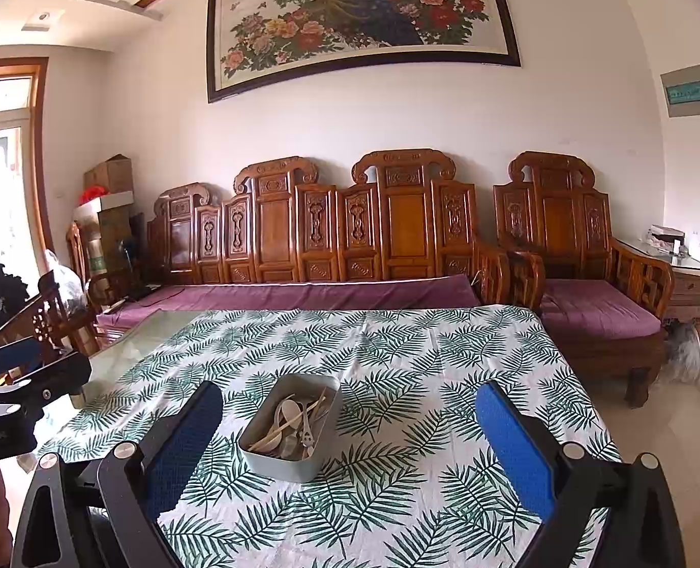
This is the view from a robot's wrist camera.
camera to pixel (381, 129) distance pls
4.8 feet
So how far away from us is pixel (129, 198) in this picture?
5.8 feet
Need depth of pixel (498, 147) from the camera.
4.4 feet
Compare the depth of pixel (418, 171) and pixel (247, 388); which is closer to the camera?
pixel (247, 388)
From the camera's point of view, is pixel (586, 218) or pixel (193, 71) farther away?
pixel (193, 71)
